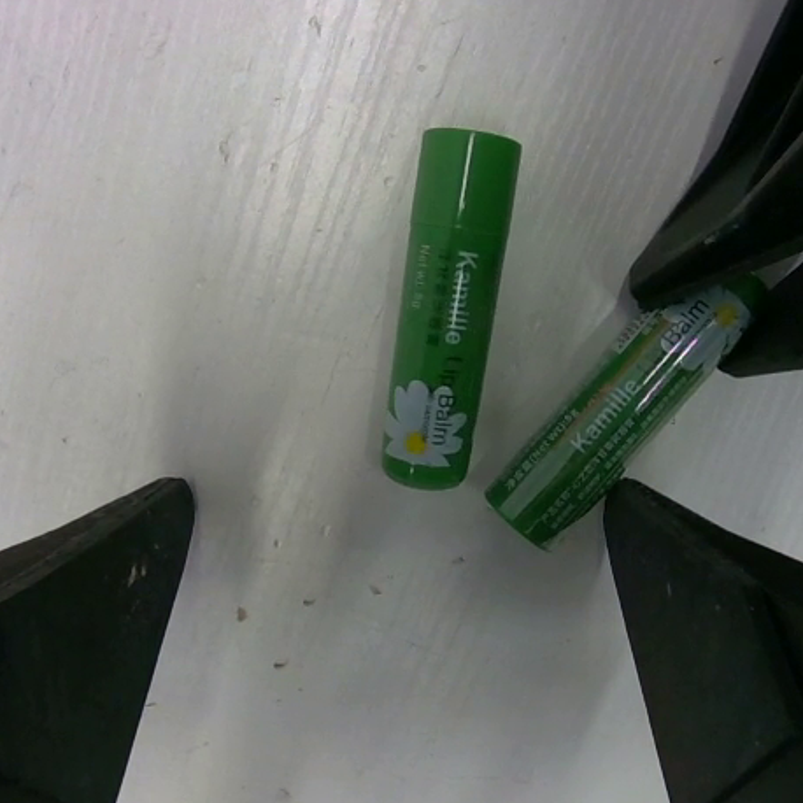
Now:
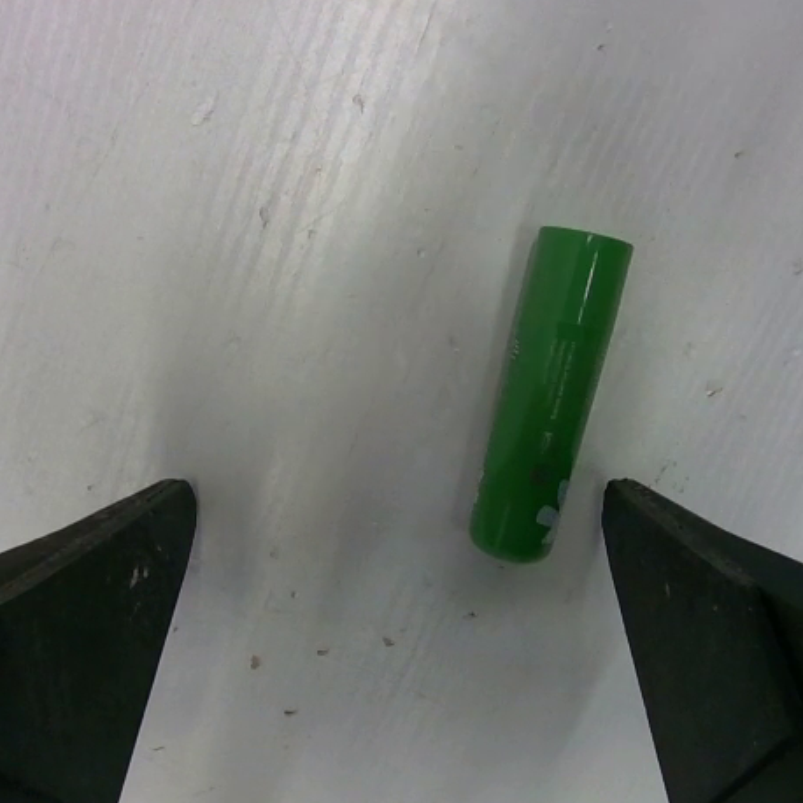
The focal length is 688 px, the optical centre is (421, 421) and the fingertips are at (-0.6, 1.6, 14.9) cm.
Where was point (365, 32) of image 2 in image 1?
out of view
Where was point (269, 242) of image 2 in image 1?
[230, 178]
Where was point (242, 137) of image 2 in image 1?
[197, 68]
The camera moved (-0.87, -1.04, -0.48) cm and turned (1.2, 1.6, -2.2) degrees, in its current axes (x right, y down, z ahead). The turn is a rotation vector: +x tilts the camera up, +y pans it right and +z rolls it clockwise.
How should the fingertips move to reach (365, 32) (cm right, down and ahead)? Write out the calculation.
Same point in image 1: out of view, so can't triangulate
Depth by eye ~ 13.3 cm
Right of the camera = (x - centre x) * depth / focal length = (365 - 421) * 13.3 / 688 = -1.1 cm
Down from the camera = (y - centre y) * depth / focal length = (32 - 421) * 13.3 / 688 = -7.5 cm
Offset = (right, down, depth) - fingertips = (-1.1, -7.5, 13.3) - (-0.6, 1.6, 14.9) = (-0.5, -9.1, -1.6) cm
Between the fingers? no
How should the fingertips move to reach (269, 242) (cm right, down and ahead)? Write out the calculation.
Same point in image 1: (230, 178)
Lens distortion: small
Without the rotation = (230, 178) rotated by (-1.2, -1.6, 2.2) degrees = (220, 185)
Parallax in y = 185 - 242 = -57 px
Pixels from centre = 185 - 421 = -236 px
Depth = (focal length * move down - pixels from centre * move ahead) / parallax = (688 * (-1.04) - (-236) * (-0.48)) / (-57) = (-715.52 - 113.28) / (-57) = -828.8 / (-57) = 14.5 cm
Right of the camera = (x - centre x) * depth / focal length = (269 - 421) * 14.5 / 688 = -3.2 cm
Down from the camera = (y - centre y) * depth / focal length = (242 - 421) * 14.5 / 688 = -3.8 cm
Offset = (right, down, depth) - fingertips = (-3.2, -3.8, 14.5) - (-0.6, 1.6, 14.9) = (-2.6, -5.4, -0.4) cm
Between the fingers? no
